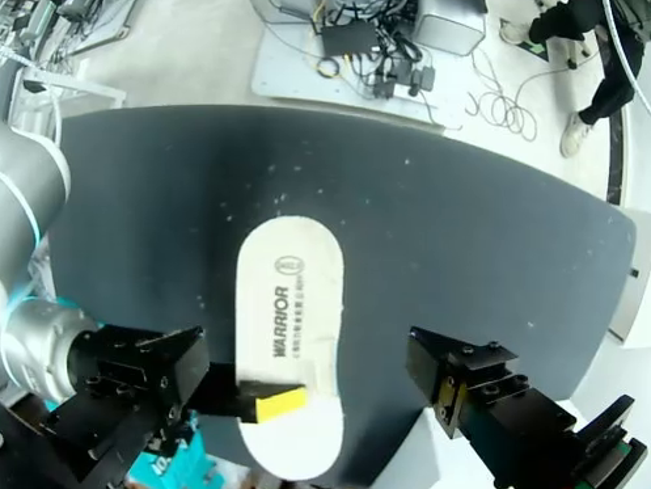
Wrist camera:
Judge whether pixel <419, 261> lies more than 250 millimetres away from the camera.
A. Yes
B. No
A

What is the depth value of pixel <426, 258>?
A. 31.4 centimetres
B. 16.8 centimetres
A

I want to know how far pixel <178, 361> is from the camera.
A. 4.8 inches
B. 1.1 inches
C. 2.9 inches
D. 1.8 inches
C

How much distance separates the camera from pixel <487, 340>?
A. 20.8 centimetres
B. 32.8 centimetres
B

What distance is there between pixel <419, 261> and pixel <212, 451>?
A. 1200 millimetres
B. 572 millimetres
B

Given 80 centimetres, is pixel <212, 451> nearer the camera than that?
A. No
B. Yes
B

